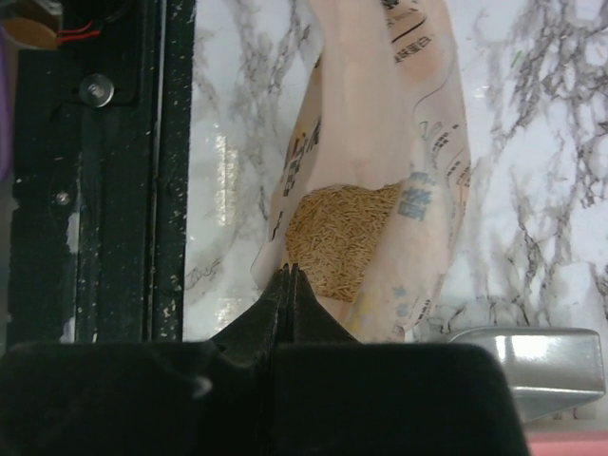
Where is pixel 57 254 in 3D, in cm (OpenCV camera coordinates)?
(-22.4, 2.2, 33.2)

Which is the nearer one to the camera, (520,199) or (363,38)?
(363,38)

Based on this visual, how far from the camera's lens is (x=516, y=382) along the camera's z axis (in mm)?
317

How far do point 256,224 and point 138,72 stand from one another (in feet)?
0.572

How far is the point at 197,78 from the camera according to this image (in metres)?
0.336

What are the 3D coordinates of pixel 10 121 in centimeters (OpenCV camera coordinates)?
(-26.9, -9.9, 33.6)

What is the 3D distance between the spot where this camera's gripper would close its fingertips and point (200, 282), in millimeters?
203

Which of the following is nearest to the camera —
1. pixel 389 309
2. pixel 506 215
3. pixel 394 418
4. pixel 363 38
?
pixel 394 418

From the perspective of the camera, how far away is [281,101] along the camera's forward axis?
1.091 feet

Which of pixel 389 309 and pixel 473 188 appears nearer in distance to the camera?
pixel 389 309

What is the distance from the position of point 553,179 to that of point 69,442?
38.4cm

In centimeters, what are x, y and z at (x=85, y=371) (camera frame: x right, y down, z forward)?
(-2.0, 1.3, 3.3)

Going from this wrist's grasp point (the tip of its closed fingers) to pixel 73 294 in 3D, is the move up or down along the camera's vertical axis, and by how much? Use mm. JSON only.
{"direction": "down", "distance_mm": 38}

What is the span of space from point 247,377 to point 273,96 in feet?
1.052

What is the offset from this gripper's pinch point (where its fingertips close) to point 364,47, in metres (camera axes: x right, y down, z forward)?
(0.024, -0.076, -0.034)

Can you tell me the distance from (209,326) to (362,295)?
0.219 metres

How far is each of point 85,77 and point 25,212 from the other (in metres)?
0.134

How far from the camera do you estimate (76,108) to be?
0.334 m

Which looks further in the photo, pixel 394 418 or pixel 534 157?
pixel 534 157

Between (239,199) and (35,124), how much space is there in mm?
199

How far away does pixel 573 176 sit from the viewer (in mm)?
325

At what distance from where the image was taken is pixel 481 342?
0.317 metres

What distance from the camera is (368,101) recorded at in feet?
0.386

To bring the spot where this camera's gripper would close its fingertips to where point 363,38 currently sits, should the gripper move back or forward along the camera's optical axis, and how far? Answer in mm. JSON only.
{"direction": "back", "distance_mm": 34}

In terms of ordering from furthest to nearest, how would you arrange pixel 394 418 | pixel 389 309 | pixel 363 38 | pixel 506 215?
pixel 506 215 > pixel 389 309 > pixel 363 38 > pixel 394 418

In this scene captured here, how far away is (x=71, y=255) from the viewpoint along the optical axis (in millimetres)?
332

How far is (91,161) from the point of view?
0.335 meters
